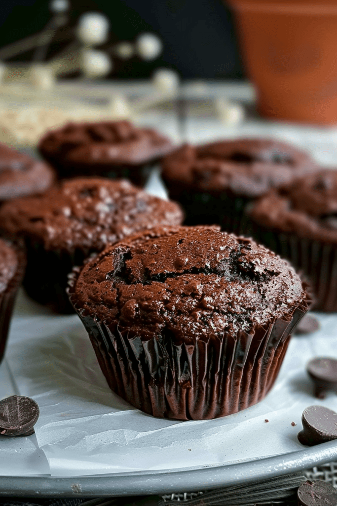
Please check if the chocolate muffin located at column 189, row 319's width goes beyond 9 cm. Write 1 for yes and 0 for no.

0

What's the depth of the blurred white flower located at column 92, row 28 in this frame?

Estimated at 53.1 cm.

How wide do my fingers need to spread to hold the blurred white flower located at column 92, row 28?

Something like 1.9 cm.

